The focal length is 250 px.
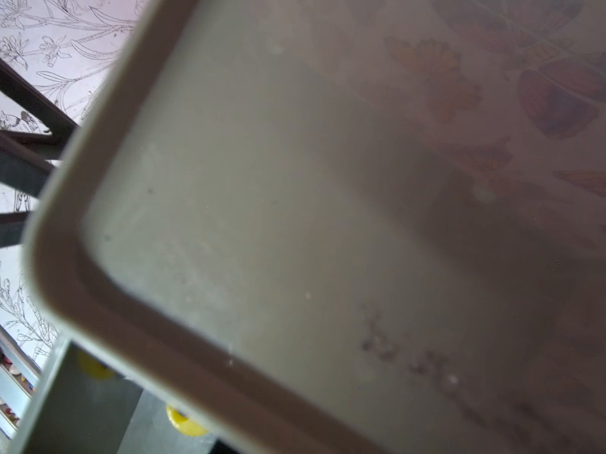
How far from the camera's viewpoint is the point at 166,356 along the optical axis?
42mm

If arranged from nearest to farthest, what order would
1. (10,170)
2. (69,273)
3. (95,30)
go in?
1. (69,273)
2. (10,170)
3. (95,30)

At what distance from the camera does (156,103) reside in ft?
0.155

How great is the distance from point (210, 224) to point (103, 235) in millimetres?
20

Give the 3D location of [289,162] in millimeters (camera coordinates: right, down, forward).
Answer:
(-3, -11, 48)

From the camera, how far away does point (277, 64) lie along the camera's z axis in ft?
0.164

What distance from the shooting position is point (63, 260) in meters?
0.041

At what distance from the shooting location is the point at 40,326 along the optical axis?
237mm

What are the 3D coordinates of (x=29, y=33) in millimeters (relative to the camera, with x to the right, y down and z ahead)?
(-331, -219, 269)

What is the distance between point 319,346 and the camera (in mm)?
47

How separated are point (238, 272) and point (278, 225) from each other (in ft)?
0.036

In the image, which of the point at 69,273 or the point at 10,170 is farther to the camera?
the point at 10,170

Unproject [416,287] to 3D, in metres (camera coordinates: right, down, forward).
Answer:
(0.020, 0.010, 0.050)

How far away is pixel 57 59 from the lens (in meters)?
0.267

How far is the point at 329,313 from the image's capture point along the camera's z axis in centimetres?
4.8

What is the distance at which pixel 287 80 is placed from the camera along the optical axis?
5.0cm

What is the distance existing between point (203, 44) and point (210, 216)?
33 mm

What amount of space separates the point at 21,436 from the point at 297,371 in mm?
63

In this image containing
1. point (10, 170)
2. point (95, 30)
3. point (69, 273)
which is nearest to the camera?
point (69, 273)

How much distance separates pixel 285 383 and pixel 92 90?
365 millimetres

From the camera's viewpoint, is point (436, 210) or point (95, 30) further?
point (95, 30)

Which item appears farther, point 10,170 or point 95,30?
point 95,30
